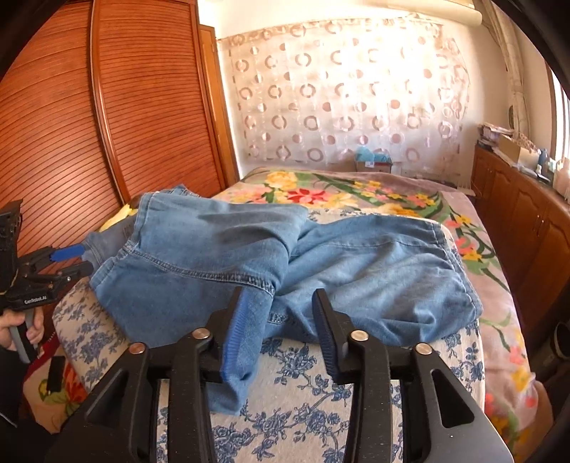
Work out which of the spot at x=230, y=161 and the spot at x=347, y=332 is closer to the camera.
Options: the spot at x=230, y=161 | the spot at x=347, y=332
the spot at x=347, y=332
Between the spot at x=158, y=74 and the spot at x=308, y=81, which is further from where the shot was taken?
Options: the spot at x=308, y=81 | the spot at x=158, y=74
the spot at x=308, y=81
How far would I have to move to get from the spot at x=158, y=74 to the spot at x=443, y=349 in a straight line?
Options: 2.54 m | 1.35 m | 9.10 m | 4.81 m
1.35 m
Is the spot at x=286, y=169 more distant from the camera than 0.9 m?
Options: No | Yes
Yes
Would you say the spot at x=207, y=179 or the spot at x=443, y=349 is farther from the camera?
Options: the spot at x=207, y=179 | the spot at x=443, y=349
the spot at x=207, y=179
